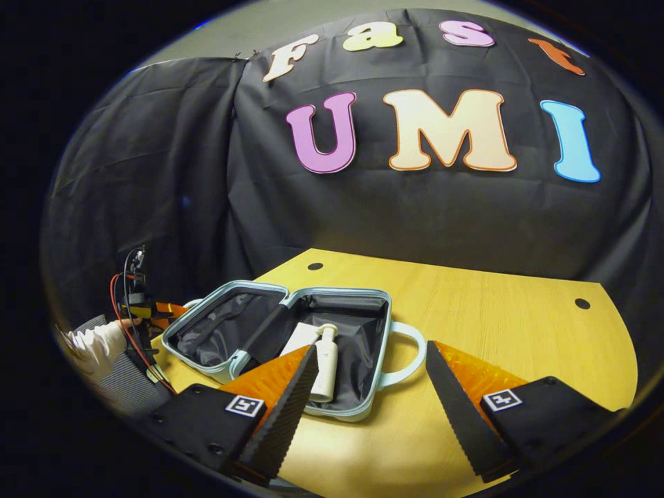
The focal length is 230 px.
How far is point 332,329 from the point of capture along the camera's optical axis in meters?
0.42

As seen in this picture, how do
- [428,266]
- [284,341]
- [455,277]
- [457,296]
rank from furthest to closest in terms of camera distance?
[428,266] → [455,277] → [457,296] → [284,341]

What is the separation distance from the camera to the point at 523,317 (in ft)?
1.10

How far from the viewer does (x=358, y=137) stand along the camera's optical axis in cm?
63.6

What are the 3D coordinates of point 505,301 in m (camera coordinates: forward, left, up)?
(0.411, -0.428, -0.149)

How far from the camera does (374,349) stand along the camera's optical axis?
35.4cm

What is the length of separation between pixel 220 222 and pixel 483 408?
1.18m

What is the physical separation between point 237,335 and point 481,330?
507mm

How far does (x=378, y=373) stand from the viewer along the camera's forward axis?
264mm

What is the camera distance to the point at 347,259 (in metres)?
0.81

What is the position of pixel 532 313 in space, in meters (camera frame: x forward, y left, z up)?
(0.336, -0.460, -0.173)

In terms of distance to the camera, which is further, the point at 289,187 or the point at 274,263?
the point at 274,263

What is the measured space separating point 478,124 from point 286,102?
2.424 ft

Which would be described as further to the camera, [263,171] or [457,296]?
[263,171]

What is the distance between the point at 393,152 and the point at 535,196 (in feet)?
1.48

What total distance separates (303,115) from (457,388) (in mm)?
926

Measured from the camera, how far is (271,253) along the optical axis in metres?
1.04

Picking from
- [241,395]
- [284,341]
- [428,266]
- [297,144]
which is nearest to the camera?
[241,395]

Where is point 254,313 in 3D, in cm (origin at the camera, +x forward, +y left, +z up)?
(47.6, 18.5, -16.7)

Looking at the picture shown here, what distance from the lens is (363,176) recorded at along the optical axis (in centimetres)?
67.5

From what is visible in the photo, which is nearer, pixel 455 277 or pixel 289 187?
pixel 455 277

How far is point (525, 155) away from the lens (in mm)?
376

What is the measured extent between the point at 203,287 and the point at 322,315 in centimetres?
83.6
